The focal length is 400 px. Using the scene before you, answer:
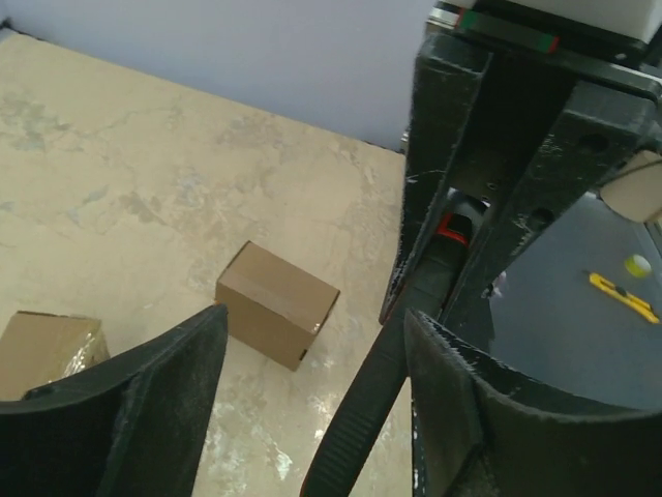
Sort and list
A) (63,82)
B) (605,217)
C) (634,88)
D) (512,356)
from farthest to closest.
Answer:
(605,217)
(63,82)
(512,356)
(634,88)

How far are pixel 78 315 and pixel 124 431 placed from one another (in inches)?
16.84

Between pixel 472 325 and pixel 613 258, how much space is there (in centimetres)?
39.8

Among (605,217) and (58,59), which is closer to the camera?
(58,59)

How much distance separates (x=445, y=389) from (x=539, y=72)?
9.3 centimetres

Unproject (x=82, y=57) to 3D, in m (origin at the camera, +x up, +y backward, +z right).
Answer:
(0.326, -0.669, -0.429)

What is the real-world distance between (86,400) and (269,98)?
0.752 metres

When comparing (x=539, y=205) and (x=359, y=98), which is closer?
(x=539, y=205)

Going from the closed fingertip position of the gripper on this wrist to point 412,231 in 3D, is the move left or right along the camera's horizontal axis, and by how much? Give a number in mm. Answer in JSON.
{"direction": "right", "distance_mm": 38}

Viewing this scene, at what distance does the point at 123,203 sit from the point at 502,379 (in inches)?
21.64

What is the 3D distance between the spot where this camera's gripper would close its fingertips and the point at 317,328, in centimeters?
24.3

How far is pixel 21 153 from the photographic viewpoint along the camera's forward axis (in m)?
0.525

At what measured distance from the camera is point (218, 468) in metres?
0.383

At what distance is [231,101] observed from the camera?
2.344 ft

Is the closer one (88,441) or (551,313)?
(88,441)

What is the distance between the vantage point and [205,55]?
27.38 inches

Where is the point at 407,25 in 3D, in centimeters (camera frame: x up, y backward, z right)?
(35.4, -62.5, 10.8)

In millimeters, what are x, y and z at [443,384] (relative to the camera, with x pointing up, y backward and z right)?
(-32, -98, 26)

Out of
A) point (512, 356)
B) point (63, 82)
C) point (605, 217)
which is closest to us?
point (512, 356)

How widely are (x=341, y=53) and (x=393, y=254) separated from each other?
348 millimetres

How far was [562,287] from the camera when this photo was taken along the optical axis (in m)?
0.666

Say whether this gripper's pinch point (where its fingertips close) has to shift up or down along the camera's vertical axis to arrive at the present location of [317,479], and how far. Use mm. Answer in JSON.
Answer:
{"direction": "down", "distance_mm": 49}

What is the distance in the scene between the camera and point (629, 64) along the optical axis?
0.113 meters

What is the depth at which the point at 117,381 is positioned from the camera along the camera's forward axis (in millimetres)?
79

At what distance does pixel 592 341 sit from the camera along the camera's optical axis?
613 mm

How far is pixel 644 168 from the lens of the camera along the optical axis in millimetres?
800

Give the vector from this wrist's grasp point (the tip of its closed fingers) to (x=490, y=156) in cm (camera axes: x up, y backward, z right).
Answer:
(6.3, -1.5, 7.0)
